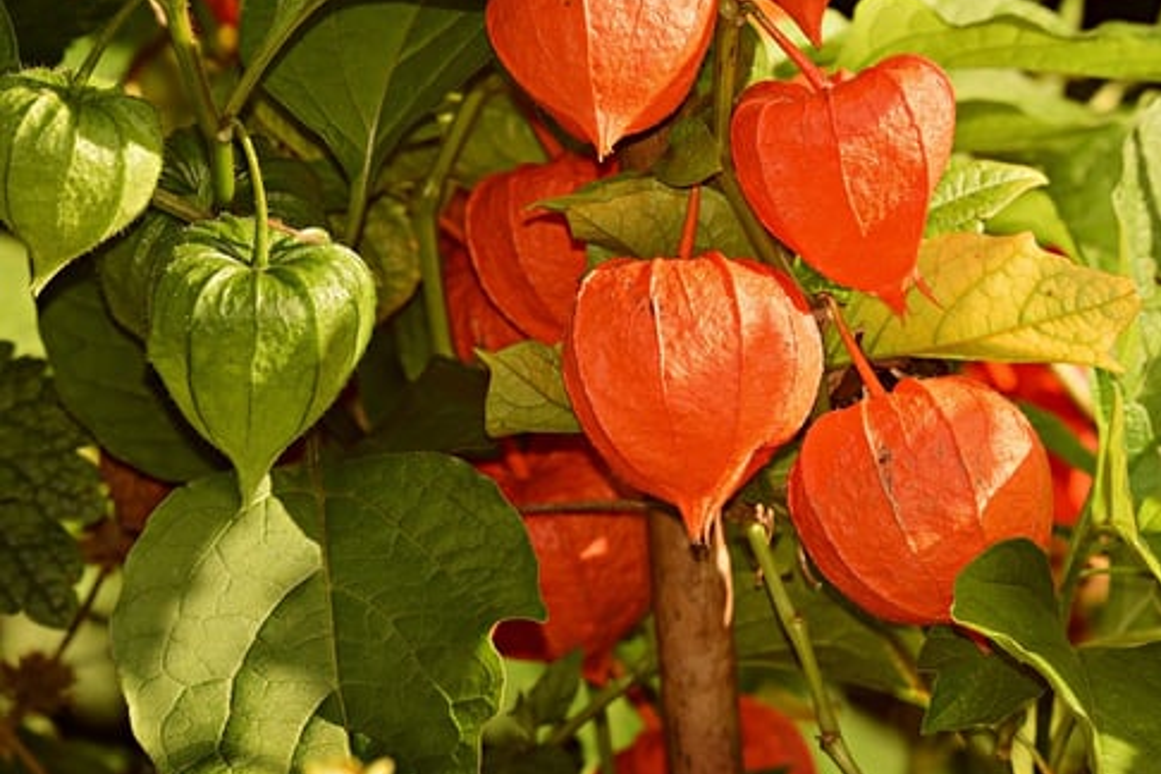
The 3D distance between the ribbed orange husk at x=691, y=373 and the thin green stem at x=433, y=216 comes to 137 mm.
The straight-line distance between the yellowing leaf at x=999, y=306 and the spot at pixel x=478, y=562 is 109 mm.
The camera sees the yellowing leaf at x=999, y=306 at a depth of 640 mm.
